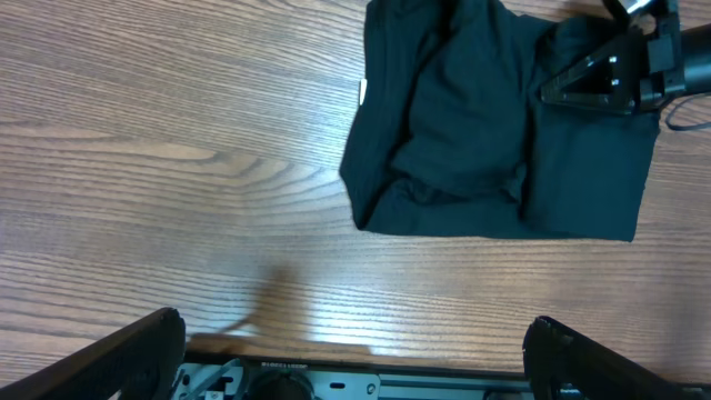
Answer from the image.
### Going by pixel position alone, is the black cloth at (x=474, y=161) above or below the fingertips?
above

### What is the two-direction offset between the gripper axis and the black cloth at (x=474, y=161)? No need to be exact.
right 12 cm; down 6 cm

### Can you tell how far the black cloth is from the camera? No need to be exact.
approx. 38 cm

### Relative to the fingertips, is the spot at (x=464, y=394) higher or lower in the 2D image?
lower

